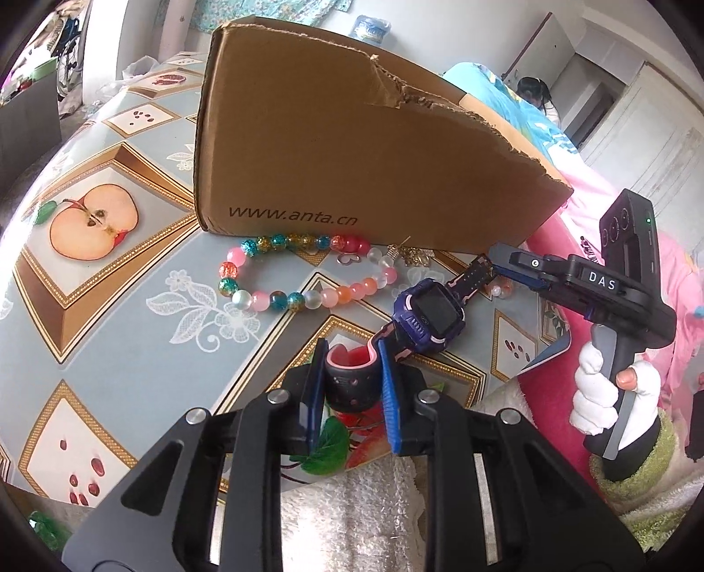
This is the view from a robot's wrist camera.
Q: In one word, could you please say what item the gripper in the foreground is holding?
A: Watch
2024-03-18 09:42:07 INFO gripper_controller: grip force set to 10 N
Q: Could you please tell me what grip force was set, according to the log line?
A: The grip force was set to 10 N.
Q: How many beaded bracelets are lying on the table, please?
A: There is one beaded bracelet on the table.
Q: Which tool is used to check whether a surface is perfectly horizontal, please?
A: A spirit level
Q: Under 9 cm from the camera, the spot located at (x=412, y=255)? (Y/N)
A: N.
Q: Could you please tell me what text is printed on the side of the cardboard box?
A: www.anta.cn
